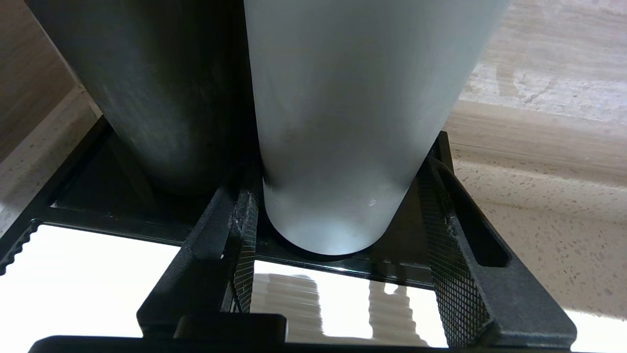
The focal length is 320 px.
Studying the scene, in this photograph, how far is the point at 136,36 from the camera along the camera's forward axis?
9.3 cm

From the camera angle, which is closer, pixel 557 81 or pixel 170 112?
pixel 170 112

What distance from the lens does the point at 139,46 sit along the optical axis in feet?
0.314

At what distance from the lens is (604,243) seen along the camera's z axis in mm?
239

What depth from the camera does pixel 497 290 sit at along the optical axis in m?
0.078

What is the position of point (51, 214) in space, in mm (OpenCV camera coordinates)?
(-125, 16, 150)

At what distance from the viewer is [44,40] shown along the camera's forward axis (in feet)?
0.696

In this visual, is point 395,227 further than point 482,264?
Yes

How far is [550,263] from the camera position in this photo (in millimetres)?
227

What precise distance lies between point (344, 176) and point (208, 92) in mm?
60

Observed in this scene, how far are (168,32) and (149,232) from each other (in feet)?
0.307

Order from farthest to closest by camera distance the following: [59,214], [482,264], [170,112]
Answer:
1. [59,214]
2. [170,112]
3. [482,264]

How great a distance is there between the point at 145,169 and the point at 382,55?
0.126m

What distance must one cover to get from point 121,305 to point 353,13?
13.8cm

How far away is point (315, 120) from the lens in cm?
8.6

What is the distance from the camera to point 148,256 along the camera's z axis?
0.466 ft

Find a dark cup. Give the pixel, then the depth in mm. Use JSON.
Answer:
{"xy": [147, 88], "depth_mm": 108}

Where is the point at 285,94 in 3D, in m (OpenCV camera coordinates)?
(-0.007, -0.023, 0.084)

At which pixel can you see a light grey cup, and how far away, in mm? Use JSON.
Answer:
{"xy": [343, 98], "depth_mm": 78}
